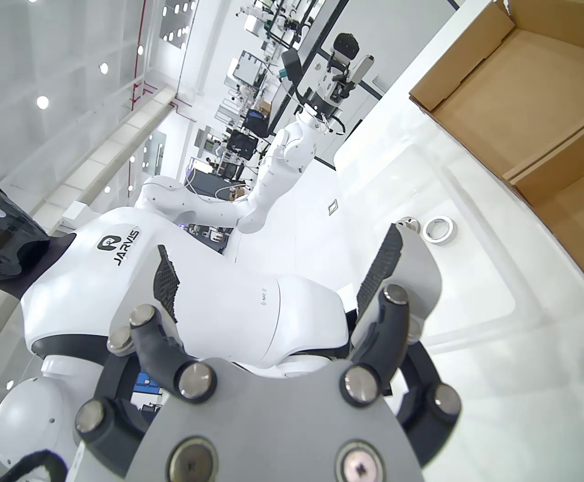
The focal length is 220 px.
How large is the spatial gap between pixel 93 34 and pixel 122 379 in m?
5.975

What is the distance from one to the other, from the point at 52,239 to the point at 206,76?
6.234 meters

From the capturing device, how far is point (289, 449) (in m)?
0.046

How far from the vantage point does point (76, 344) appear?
0.300m

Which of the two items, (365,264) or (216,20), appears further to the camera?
(216,20)

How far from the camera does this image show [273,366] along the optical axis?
497mm

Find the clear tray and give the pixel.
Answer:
(479, 282)

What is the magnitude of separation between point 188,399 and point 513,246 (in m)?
0.393

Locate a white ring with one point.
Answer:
[438,228]

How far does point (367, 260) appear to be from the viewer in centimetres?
49.8

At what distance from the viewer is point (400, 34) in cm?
70.9

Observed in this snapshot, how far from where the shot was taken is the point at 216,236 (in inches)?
178.47

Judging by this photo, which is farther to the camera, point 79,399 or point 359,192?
point 359,192

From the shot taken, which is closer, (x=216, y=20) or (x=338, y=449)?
(x=338, y=449)

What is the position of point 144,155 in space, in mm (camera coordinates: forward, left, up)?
(5740, 3624, 2032)

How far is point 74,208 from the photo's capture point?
3.855 meters

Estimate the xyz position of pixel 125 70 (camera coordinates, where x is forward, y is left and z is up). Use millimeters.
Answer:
(4663, 3482, 3600)

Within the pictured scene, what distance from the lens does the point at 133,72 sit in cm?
490.6

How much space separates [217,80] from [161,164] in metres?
2.581
